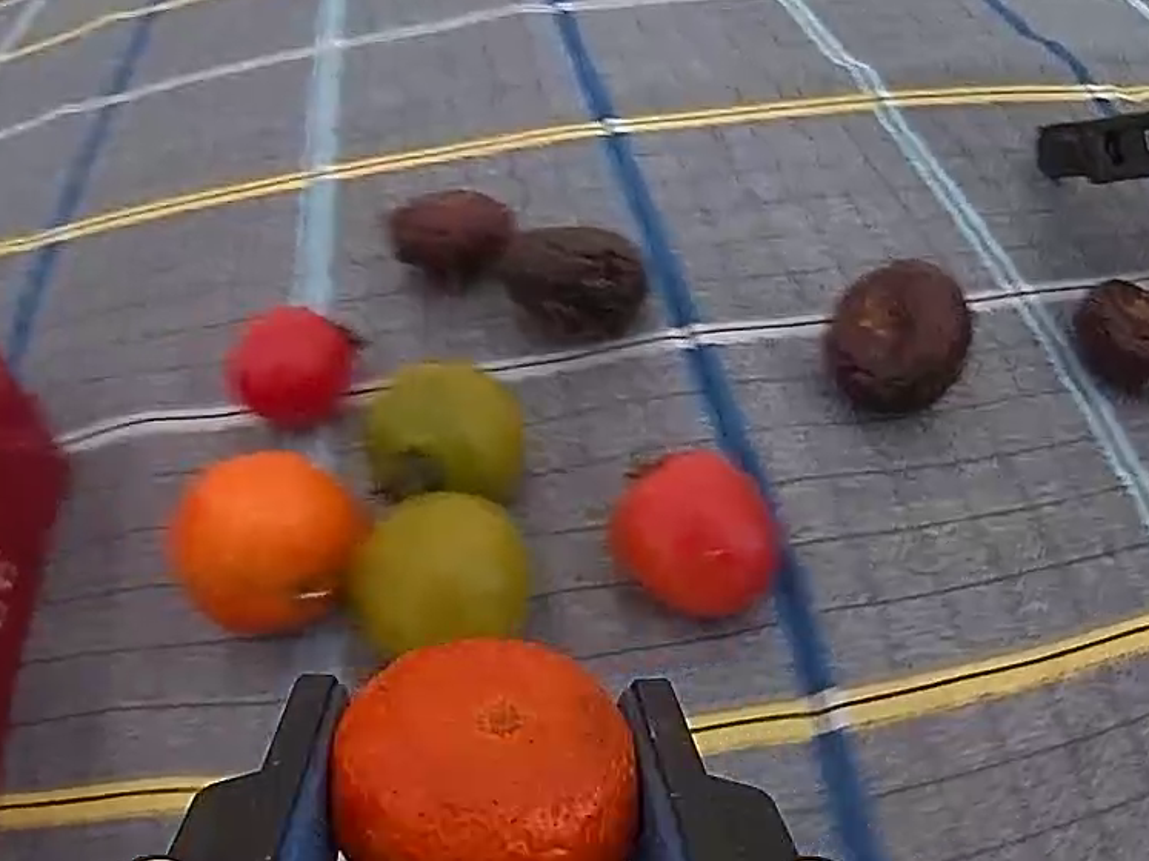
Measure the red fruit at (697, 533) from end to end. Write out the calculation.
Actual span ≈ 3.6 cm
Edges: (632, 477), (764, 591)
Apparent span = √((764 - 632)² + (591 - 477)²) = 174 px
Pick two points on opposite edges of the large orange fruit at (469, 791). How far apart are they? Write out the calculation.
Actual span ≈ 3.2 cm
Edges: (333, 791), (637, 791)
Apparent span = 637 - 333 = 304 px
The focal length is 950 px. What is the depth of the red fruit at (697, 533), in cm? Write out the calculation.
Depth = focal length × actual span / apparent span = 950 × 3.6 / 174 = 19.7 cm
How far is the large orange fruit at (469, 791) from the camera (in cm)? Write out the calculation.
Depth = focal length × actual span / apparent span = 950 × 3.2 / 304 = 10.0 cm
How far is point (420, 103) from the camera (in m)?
0.346
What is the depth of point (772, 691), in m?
0.183
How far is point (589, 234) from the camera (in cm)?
23.7
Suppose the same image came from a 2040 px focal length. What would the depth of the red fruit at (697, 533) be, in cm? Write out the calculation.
Depth = focal length × actual span / apparent span = 2040 × 3.6 / 174 = 42.2 cm
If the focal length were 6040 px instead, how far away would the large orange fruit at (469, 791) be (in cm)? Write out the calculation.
Depth = focal length × actual span / apparent span = 6040 × 3.2 / 304 = 63.6 cm
